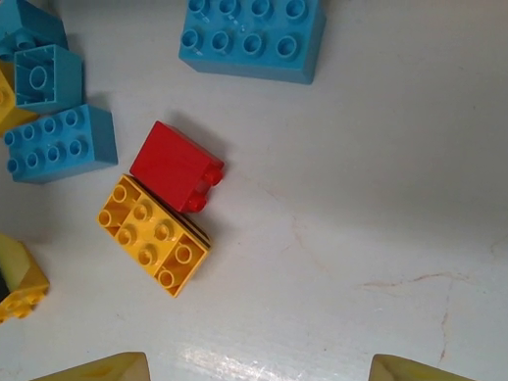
If this photo were flipped left-to-right, on which side would the red lego seen at (177,167) appear, left or right?
Answer:
Right.
Suppose the red lego seen at (177,167) gets nudged to the left in the picture; would it end up more centred?
Answer:
No.
If the yellow lego seen at (153,234) were knocked straight sideways toward the farther of the photo's left and right edges, which edge would it head for, left or right?
Answer:
Right.
